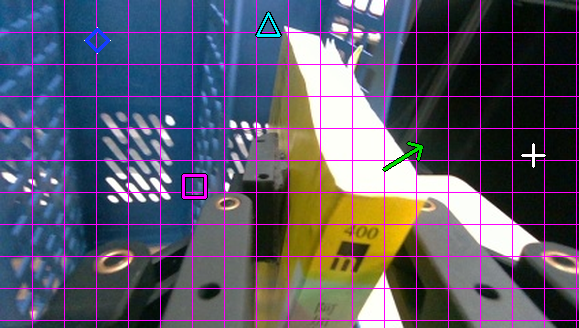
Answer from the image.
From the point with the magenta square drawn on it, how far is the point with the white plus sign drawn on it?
136.5 centimeters

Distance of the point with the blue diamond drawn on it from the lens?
18.2 centimeters

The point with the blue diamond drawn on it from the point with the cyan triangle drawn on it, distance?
11.0 centimeters

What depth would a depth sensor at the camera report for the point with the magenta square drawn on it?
23.6 centimeters

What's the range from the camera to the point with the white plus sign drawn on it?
114.0 centimeters

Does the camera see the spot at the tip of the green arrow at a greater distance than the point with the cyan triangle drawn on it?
Yes

